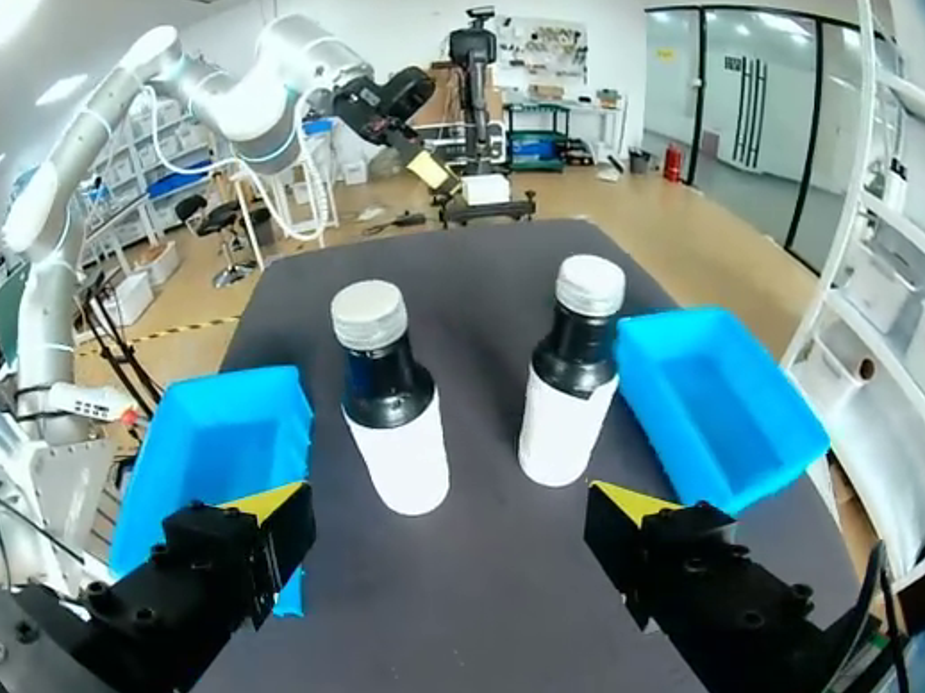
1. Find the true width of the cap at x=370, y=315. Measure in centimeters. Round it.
4 centimeters, roughly.
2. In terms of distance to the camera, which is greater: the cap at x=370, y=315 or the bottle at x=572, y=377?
The bottle sits farther back.
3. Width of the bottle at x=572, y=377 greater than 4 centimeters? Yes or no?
yes
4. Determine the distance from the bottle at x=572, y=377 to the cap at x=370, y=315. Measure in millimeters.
Approximately 130 millimeters.
